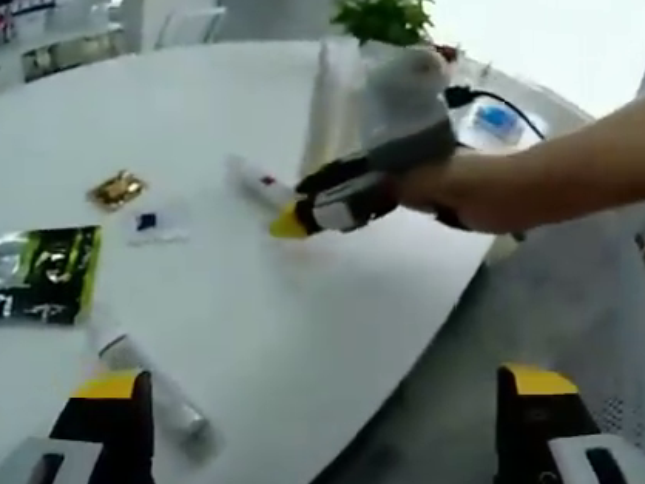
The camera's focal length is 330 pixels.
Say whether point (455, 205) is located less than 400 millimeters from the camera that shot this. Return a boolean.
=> true
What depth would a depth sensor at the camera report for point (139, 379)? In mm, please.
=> Along the camera's viewing axis, point (139, 379) is 89 millimeters out.
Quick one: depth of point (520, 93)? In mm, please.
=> The distance between the camera and point (520, 93) comes out to 1721 millimeters.
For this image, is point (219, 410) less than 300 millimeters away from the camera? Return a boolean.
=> true
